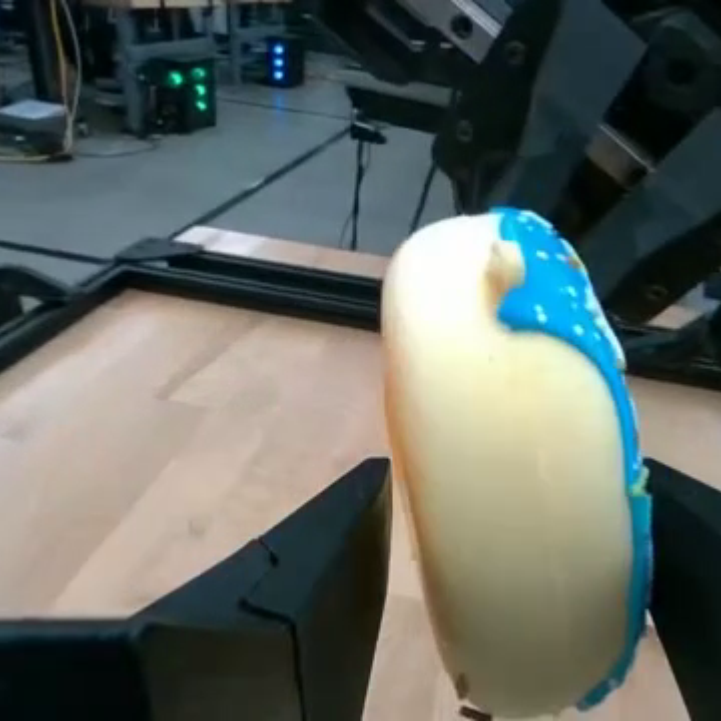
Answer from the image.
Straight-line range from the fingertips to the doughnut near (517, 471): 3.0cm.
